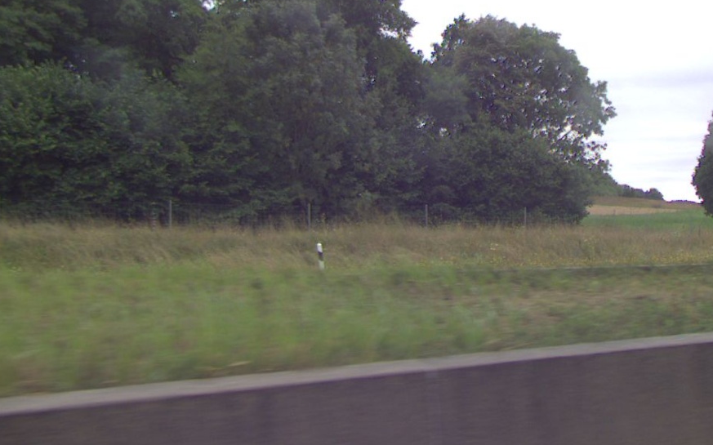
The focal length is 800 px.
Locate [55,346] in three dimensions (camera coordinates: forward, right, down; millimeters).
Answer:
(3151, -1138, 452)

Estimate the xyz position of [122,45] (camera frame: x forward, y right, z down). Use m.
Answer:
(40.15, -11.41, -8.34)

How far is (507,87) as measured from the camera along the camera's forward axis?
50344 millimetres

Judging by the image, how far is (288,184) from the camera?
3754 centimetres

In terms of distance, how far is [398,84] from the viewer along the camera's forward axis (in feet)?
164

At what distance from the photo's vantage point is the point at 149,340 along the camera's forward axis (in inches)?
124

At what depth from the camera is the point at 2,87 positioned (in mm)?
32979

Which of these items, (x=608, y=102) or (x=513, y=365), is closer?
(x=513, y=365)

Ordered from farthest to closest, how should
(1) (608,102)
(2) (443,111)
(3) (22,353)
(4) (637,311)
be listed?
1. (1) (608,102)
2. (2) (443,111)
3. (4) (637,311)
4. (3) (22,353)

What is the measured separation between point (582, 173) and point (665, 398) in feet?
152

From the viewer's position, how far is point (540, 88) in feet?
178

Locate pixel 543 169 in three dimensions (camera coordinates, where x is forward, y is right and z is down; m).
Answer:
(44.67, 10.60, -2.87)

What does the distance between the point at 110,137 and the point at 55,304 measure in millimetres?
31617

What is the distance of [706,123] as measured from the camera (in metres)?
49.0

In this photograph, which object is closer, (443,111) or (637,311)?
(637,311)

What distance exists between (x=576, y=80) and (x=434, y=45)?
1101 centimetres

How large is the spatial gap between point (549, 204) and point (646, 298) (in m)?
43.0

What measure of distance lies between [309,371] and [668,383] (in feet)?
5.53

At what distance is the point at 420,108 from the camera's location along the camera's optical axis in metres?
44.9

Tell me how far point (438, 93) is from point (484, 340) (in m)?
45.6

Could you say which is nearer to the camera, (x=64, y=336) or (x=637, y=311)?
(x=64, y=336)

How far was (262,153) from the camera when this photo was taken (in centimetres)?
3803

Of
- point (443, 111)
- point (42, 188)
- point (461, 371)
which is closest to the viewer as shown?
point (461, 371)
